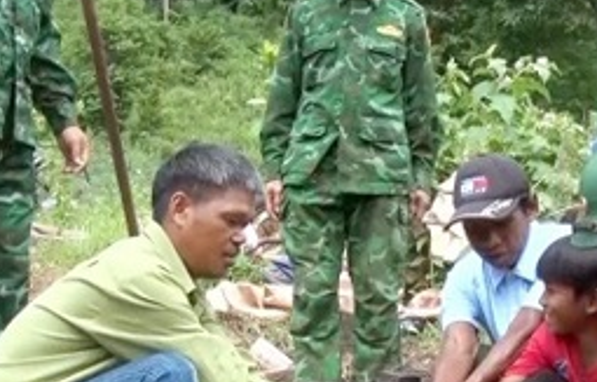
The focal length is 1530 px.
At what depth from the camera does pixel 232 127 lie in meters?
21.4

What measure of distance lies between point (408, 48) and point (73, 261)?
475cm

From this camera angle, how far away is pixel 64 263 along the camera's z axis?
9.75 m

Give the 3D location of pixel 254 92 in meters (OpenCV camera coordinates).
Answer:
(-0.67, -1.50, 23.41)

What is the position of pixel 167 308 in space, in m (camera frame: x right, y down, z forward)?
(-0.27, 0.24, 3.20)

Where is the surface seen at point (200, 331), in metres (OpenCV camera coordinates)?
(-0.21, 0.30, 3.23)

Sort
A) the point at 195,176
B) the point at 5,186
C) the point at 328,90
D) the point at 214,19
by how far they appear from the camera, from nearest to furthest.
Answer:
the point at 195,176 → the point at 5,186 → the point at 328,90 → the point at 214,19

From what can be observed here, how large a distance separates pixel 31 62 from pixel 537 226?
1520 millimetres

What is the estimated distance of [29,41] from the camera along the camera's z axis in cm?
428

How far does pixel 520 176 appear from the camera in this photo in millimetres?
3954

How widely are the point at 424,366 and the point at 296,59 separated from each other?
135cm

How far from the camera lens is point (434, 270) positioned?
321 inches

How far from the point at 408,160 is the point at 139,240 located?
7.57ft

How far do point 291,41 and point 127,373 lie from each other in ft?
8.82

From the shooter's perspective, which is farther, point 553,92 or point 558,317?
point 553,92

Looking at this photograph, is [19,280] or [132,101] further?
[132,101]

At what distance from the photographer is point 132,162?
17.5 meters

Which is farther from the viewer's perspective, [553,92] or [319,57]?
[553,92]

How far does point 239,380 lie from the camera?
320 centimetres

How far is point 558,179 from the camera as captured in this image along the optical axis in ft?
27.1

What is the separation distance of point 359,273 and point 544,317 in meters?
1.70

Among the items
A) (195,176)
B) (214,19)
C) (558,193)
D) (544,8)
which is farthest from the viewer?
(214,19)

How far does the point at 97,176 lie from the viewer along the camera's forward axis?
52.5ft
